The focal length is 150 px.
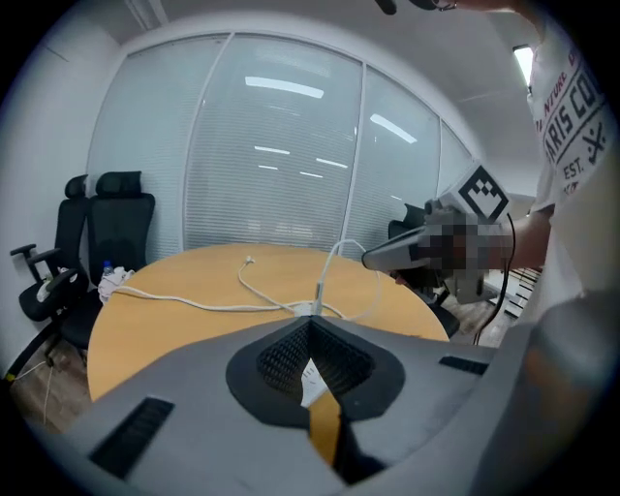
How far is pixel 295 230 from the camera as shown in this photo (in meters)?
0.929

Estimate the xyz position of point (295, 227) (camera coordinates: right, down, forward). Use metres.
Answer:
(-0.086, -0.119, 0.923)

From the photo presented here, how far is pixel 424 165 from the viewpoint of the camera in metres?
1.043

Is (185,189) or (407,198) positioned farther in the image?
(407,198)

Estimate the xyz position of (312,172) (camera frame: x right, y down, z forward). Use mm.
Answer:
(19, -454, 852)

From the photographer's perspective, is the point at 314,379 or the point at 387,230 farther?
the point at 387,230

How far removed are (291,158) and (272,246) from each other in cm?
54.5

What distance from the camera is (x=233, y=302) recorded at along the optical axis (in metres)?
0.310

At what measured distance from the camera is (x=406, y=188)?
1051mm

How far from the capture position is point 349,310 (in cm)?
35.6

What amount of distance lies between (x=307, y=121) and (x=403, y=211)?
39.74 inches

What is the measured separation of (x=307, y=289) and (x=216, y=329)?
0.275m

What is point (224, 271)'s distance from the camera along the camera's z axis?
448mm

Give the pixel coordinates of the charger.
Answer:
(315, 306)

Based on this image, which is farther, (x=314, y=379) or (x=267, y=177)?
(x=267, y=177)

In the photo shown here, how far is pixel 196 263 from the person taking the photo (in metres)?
0.459

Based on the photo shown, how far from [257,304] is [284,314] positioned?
0.071 m

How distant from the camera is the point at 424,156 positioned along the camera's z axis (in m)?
1.020
